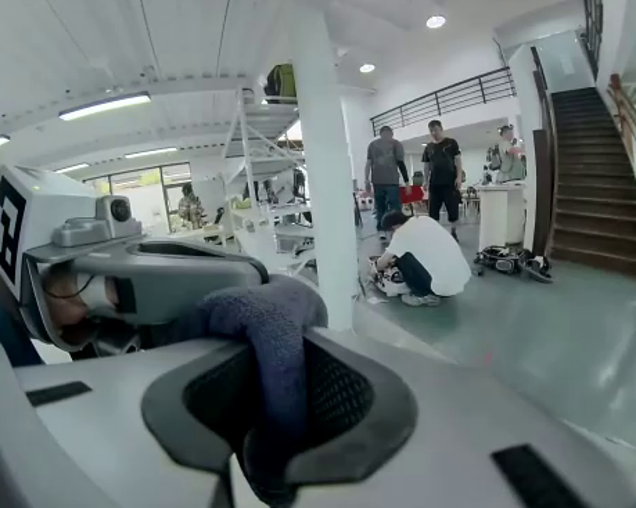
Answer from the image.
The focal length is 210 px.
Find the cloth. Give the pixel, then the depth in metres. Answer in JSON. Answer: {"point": [265, 348], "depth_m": 0.09}
